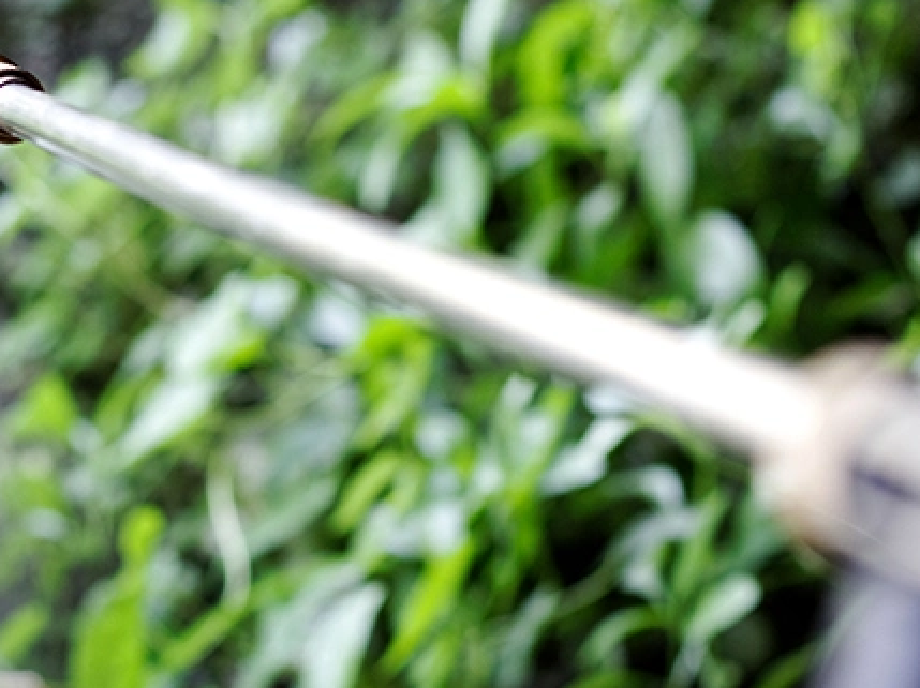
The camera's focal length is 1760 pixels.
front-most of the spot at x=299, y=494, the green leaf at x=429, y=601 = green leaf at x=429, y=601
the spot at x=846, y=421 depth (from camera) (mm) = 232
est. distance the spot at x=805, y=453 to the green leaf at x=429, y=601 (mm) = 366
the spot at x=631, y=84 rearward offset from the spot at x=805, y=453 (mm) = 510
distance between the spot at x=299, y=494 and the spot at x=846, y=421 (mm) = 493
